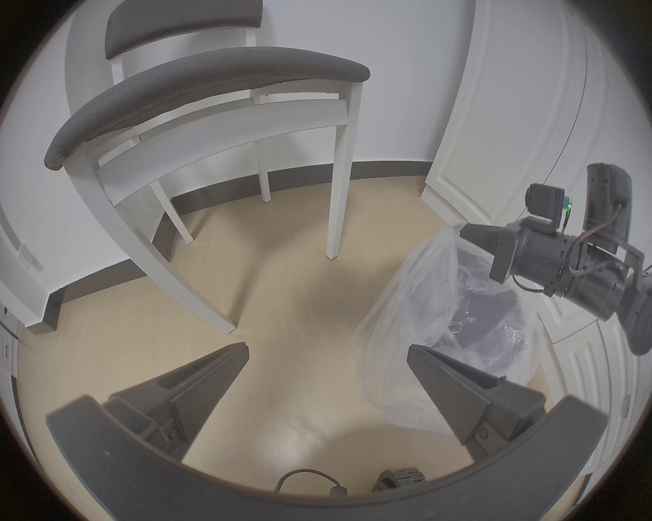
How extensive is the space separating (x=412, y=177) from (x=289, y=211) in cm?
75.2

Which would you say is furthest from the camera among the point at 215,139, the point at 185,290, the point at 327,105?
the point at 185,290

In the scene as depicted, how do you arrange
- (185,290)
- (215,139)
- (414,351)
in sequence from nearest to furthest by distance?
(414,351)
(215,139)
(185,290)

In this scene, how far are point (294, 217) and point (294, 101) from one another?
46.0cm

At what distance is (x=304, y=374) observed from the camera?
1.074ft

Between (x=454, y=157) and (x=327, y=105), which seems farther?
(x=454, y=157)

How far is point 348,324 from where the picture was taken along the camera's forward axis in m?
0.398

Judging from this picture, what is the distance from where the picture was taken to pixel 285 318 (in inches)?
15.68

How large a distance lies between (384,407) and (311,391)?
0.158 metres

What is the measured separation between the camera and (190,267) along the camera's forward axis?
464 mm

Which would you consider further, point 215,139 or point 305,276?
point 305,276

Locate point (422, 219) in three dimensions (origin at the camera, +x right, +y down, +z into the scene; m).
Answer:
(0.401, -0.172, 0.659)

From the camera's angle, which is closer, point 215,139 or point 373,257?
point 215,139

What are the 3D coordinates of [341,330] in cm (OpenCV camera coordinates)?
(3.7, 16.1, 39.0)

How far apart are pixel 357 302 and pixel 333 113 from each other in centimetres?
39.6

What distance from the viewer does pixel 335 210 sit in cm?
37.3

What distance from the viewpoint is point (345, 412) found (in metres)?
0.283

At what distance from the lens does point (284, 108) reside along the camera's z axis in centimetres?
15.8

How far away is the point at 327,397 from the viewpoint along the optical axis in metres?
0.301

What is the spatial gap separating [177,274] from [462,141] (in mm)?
860

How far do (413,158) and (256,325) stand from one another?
1.036 metres

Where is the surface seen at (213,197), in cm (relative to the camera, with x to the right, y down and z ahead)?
(-45.3, -25.5, 61.0)

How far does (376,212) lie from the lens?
0.657 metres
